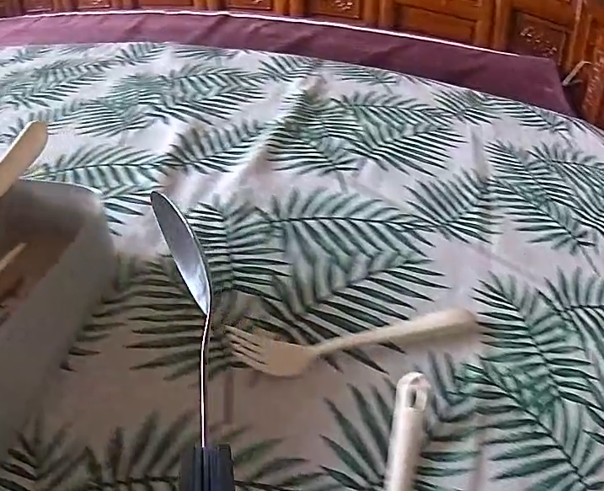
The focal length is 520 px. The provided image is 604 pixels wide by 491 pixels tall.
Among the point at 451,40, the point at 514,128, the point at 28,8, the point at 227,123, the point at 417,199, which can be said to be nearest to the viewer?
the point at 417,199

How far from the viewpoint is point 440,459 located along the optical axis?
0.757 feet

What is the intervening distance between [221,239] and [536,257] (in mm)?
226

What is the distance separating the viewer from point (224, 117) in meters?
0.486

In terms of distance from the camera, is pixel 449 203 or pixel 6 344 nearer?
pixel 6 344

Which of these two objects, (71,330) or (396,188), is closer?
(71,330)

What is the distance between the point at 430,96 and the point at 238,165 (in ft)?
0.846

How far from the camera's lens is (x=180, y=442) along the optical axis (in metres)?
0.229

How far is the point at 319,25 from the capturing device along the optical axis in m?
1.100

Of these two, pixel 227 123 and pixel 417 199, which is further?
pixel 227 123

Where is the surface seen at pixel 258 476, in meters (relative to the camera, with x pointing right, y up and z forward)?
(-0.018, -0.104, 0.218)

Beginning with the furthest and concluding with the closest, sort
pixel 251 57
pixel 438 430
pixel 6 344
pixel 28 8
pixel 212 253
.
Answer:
pixel 28 8 → pixel 251 57 → pixel 212 253 → pixel 438 430 → pixel 6 344

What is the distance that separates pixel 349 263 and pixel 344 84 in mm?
297

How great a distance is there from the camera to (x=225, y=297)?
30.4 centimetres

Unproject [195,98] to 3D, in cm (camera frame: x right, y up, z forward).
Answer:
(-10.5, 15.5, 52.0)

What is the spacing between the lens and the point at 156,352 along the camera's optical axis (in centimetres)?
26.9

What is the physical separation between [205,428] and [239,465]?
0.024 meters

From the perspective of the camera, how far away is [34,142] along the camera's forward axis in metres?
0.203

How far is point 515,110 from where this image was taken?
55.1 centimetres

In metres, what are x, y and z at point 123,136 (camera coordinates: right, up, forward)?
(-0.161, 0.105, 0.456)

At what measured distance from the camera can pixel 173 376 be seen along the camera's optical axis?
257mm

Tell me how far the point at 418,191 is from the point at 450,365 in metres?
0.167

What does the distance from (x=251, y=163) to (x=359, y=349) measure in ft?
0.642
